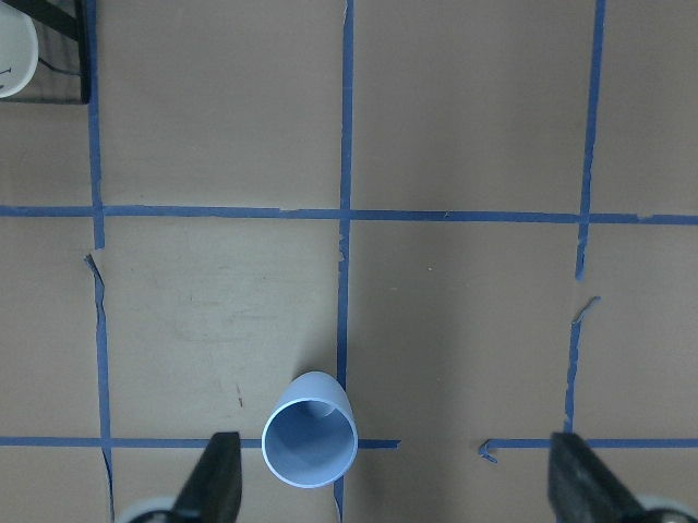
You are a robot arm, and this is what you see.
Estimate the distance between the camera and pixel (182, 254). Measure in m. Leave out the unit.
0.501
Estimate the distance between the camera and pixel (135, 16). Measure in m. Leave out the unit.
0.472
Estimate the distance between the camera and pixel (373, 175). Measure in m. Leave out the unit.
0.497
Estimate the distance between the camera and pixel (230, 497). Measure in m. Leave out the unit.
0.134
Estimate the distance between the camera and pixel (82, 453). Measure in m. Leave out the unit.
0.521
Estimate the distance between the camera and pixel (471, 47). Measure in m. Leave out the unit.
0.485
